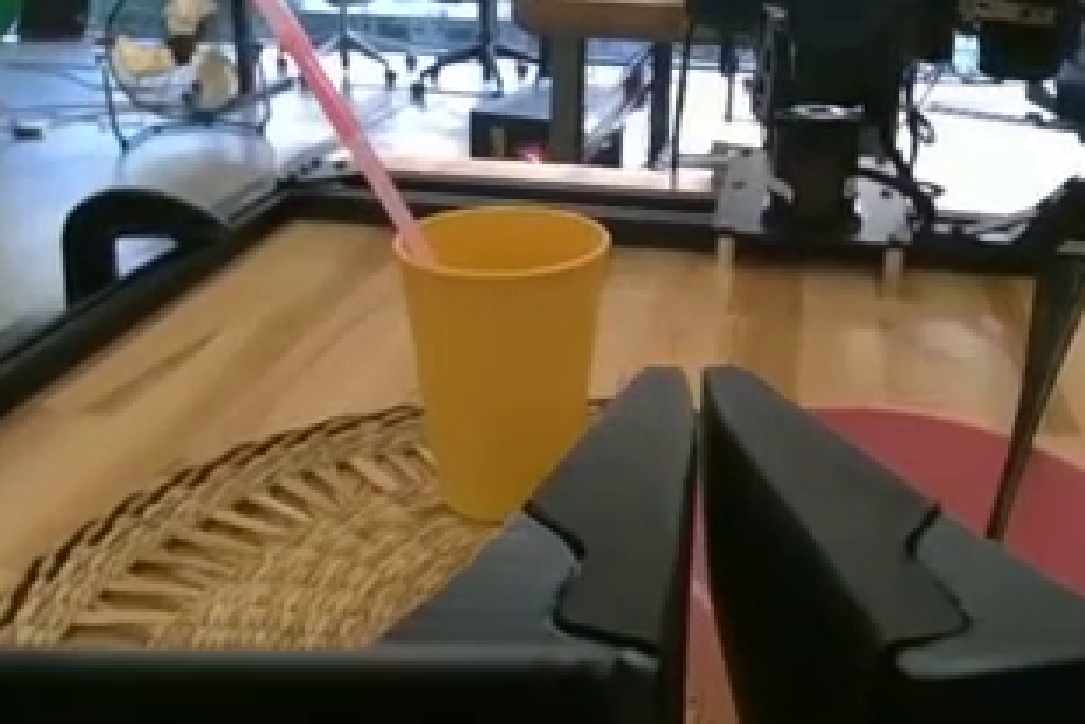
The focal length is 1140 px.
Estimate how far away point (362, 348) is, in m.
0.60
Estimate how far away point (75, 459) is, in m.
0.48
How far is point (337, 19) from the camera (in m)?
4.59
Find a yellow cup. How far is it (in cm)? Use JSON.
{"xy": [505, 292], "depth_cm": 38.9}
